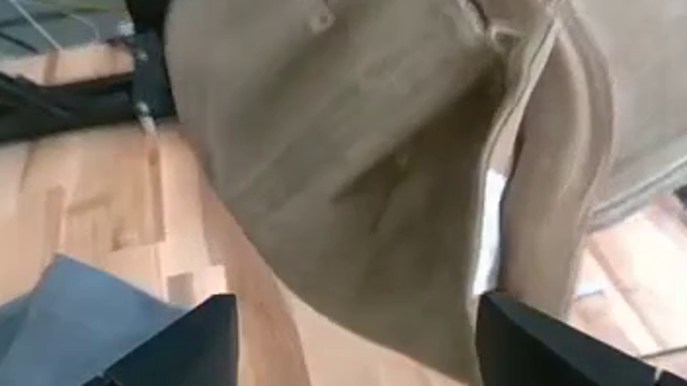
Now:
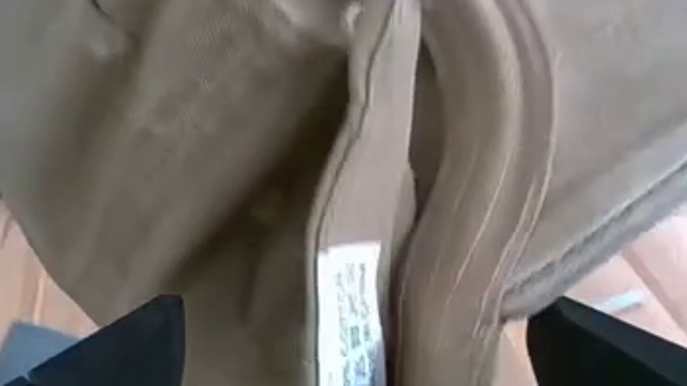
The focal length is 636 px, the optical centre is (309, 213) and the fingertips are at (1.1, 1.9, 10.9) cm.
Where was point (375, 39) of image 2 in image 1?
[536, 48]
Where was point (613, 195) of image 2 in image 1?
[656, 167]
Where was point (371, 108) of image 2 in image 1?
[528, 87]
